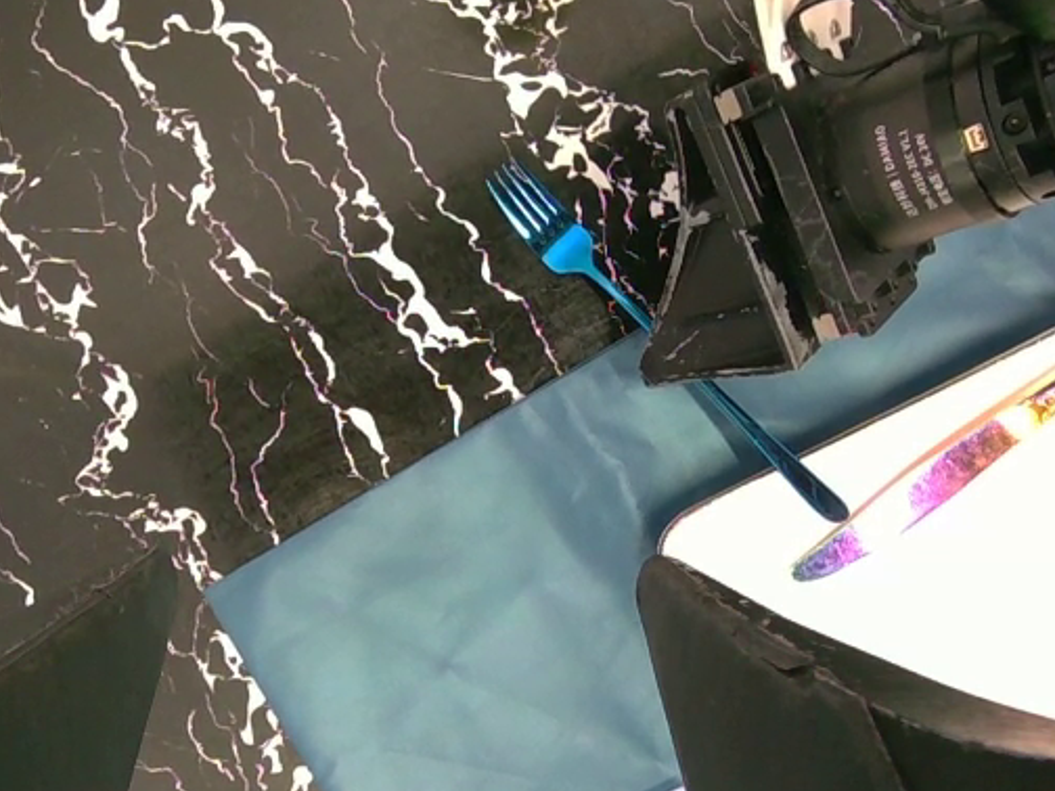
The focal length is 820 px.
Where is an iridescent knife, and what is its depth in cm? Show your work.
Position in the image: (997, 430)
Opposite edges: (929, 450), (960, 489)
Span in pixels = sqrt((960 - 929)^2 + (489 - 450)^2) = 50 px
True span: about 2.2 cm
Distance from the camera = focal length * true span / span in pixels = 820 * 2.2 / 50 = 36.1 cm
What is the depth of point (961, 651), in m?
0.366
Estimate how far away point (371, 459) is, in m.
0.396
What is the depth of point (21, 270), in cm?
40.9
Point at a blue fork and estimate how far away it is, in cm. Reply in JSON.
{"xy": [532, 210], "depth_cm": 38.3}
